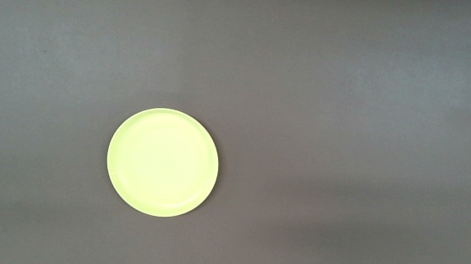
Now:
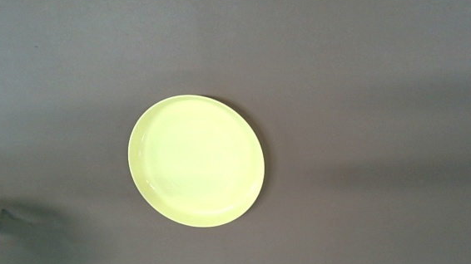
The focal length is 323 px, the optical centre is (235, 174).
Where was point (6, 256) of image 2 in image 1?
out of view
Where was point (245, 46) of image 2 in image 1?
[216, 83]
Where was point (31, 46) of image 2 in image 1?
[41, 49]
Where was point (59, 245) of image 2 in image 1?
[10, 228]
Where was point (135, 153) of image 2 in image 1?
[113, 148]
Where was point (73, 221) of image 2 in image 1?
[34, 205]
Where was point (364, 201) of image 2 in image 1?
[284, 206]
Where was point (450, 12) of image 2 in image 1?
[343, 87]
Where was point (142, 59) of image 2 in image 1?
[136, 77]
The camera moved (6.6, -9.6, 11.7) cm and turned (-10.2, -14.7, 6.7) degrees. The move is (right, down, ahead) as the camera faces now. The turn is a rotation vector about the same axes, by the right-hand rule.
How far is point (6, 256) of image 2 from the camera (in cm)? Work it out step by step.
Same point in image 1: out of view, so can't triangulate
Depth by eye ≈ 57.6 cm
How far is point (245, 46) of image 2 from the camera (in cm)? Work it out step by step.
Same point in image 1: (216, 83)
Lens distortion: small
Corrected for the turn = (216, 83) rotated by (10.2, 14.7, -6.7) degrees = (286, 13)
Disparity in x = 286 - 245 = 41 px
Pixels from centre = 286 - 235 = 51 px
Depth = (focal length × move right - pixels from centre × move ahead) / disparity = (323 × 6.6 - 51 × 11.7) / 41 = (2131.8 - 596.7) / 41 = 1535.1 / 41 = 37.4 cm
